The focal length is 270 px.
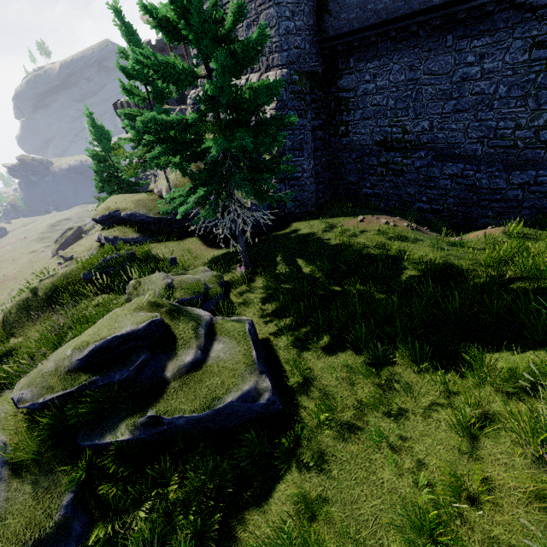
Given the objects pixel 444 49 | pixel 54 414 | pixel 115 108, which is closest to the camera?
pixel 54 414

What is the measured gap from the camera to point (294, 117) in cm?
983

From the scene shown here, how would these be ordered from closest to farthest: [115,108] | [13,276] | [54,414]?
[54,414] → [115,108] → [13,276]

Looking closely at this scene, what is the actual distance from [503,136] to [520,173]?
1952mm

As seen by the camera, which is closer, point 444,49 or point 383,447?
point 383,447

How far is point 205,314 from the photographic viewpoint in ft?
28.6

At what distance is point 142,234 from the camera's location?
1964cm

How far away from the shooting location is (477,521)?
4.17 metres

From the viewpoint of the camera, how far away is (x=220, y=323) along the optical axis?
28.1 feet

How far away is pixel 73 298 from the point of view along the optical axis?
13023mm

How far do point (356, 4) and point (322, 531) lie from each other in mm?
20838

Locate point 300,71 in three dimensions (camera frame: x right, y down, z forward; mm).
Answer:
(1567, -11767, 15922)

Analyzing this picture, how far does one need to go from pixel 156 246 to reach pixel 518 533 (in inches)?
774

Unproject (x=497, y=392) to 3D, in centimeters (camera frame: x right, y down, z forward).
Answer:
(438, 234, 536)

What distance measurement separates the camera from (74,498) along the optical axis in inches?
222

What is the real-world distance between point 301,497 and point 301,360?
10.7 ft

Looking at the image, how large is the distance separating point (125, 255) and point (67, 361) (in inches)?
339

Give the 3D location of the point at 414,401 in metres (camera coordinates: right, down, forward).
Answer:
(3.17, 2.88, 6.16)

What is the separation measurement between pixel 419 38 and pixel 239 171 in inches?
471

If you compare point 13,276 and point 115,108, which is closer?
point 115,108

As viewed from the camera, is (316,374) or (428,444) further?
(316,374)

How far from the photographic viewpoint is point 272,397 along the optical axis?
22.0 feet

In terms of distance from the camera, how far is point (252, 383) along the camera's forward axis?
264 inches
